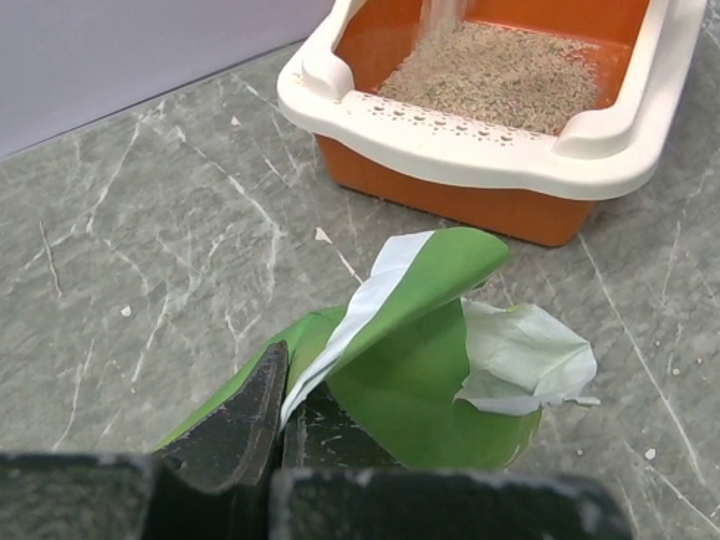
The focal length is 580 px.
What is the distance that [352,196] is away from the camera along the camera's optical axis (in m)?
0.536

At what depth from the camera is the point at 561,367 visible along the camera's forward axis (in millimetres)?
249

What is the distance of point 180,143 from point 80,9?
166mm

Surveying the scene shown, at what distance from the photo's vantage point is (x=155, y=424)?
0.401m

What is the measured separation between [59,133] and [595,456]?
1.998ft

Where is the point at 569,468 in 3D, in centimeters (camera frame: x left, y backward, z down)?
(-13.3, -37.2, 12.7)

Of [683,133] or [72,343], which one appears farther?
[683,133]

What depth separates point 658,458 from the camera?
37.4 cm

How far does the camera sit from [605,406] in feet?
1.304

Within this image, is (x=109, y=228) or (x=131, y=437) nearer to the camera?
(x=131, y=437)

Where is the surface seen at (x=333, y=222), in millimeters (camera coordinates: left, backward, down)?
(24, -516, -42)

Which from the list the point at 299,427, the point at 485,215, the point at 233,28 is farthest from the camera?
the point at 233,28

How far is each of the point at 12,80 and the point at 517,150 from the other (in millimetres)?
514

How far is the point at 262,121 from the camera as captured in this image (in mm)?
614

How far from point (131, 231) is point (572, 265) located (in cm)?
38.5

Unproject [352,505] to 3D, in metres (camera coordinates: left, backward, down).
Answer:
(0.000, -0.032, 0.013)

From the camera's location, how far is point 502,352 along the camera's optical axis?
25.7 cm

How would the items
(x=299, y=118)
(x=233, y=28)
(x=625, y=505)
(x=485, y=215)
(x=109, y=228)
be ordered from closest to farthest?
(x=625, y=505)
(x=299, y=118)
(x=485, y=215)
(x=109, y=228)
(x=233, y=28)

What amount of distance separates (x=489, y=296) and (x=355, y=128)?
0.543 feet

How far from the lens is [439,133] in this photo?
412 mm

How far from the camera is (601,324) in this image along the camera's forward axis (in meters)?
0.439

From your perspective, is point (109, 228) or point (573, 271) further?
point (109, 228)

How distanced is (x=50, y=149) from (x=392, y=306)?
0.606 metres
